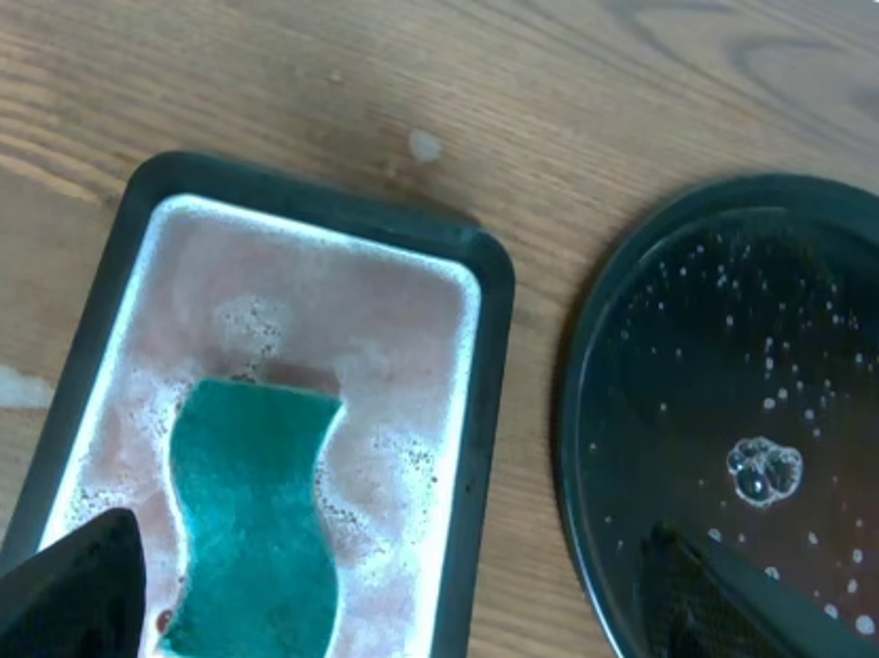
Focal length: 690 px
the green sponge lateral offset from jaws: 5.7 centimeters to the left
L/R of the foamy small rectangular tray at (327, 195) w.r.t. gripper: Left
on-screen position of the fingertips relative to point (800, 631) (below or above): Above
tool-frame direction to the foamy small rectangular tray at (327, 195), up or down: Down
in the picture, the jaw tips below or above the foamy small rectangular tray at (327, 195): Below
